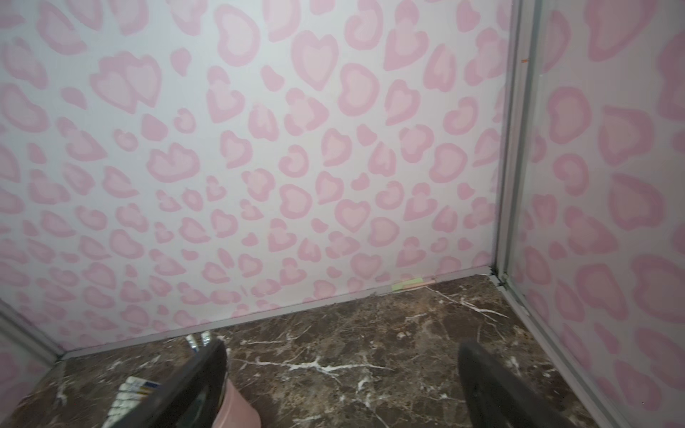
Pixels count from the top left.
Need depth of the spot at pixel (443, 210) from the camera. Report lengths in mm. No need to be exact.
493
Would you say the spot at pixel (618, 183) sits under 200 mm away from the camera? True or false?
False.
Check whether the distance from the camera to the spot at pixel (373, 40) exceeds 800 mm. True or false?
False.
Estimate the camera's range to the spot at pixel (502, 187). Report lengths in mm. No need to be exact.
460
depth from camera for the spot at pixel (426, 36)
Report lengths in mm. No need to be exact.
360
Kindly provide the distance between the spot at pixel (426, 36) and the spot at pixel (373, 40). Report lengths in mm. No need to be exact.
81
